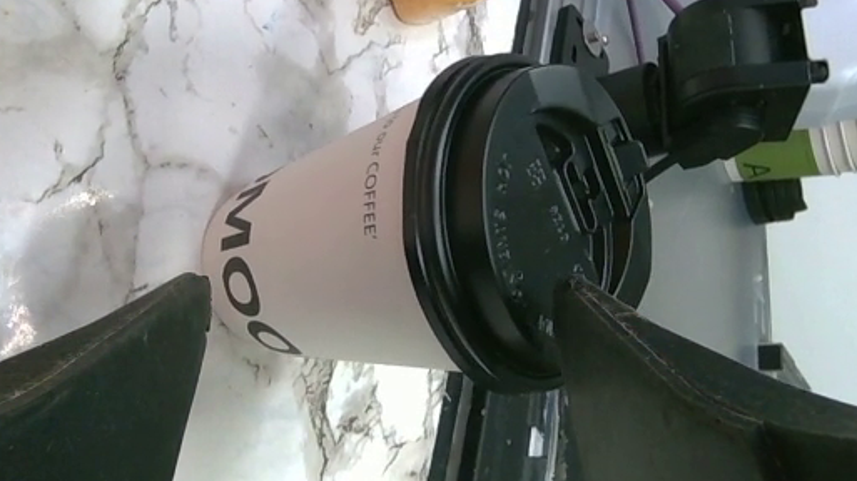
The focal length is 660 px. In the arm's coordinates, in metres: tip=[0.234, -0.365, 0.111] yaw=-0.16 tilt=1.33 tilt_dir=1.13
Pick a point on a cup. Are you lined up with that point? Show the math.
Cup: pixel (353, 244)
Where the gripper would land if lowered vertically: (379, 292)
Offset right in the image ≈ 0.002 m
Offset up in the image ≈ 0.014 m
Image right, in the arm's axes = (cos(yaw), sin(yaw)) = (cos(-0.16), sin(-0.16)) = (0.987, -0.159)
Image up, in the arm's axes = (-sin(yaw), cos(yaw)) = (0.159, 0.987)
Move = offset right × image right + offset up × image up = 0.002 × (0.987, -0.159) + 0.014 × (0.159, 0.987) = (0.004, 0.013) m
Target = tip + move = (0.234, -0.365) + (0.004, 0.013) = (0.238, -0.352) m
Distance to move = √(0.004² + 0.013²) = 0.014 m
Lined up (within 0.02 m)? 0.014 < 0.02, so yes
